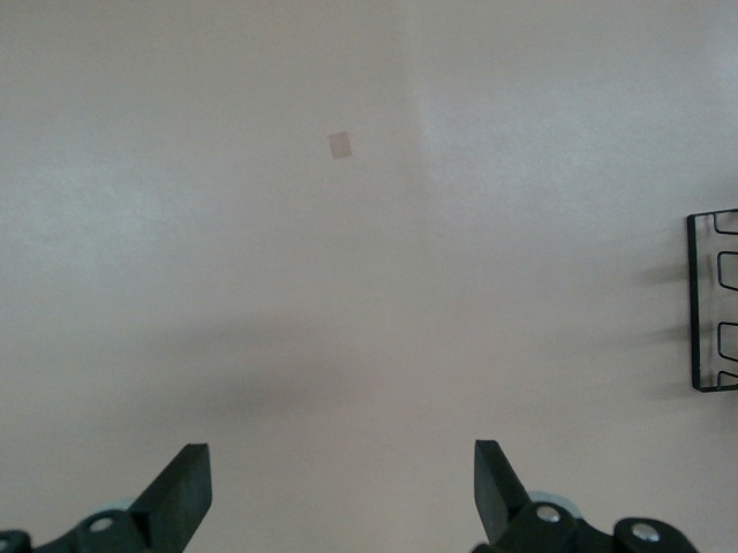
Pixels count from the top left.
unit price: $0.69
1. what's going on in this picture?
two dark gripper fingers reach in from the bottom over a pale, mostly empty surface, with a small pinkish square near the top and part of a black wire rack at the right edge.
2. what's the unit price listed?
$0.69
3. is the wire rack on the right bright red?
no, it's black
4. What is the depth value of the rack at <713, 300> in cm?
55.8 centimeters
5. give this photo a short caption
gripper over a mostly bare surface
